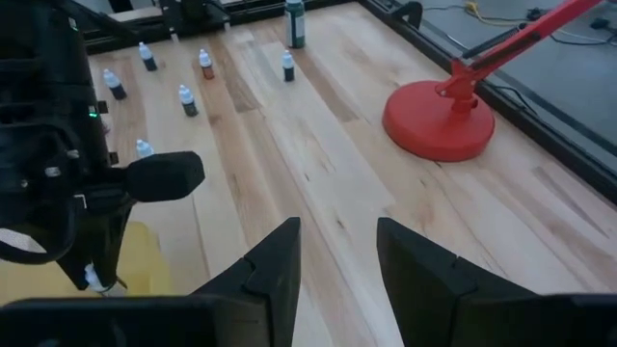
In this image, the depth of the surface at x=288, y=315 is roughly 8.0cm.
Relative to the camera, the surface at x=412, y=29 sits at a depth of 60.9cm.
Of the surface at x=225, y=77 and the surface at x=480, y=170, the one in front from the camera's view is the surface at x=480, y=170.
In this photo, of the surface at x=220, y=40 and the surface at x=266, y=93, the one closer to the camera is the surface at x=266, y=93.
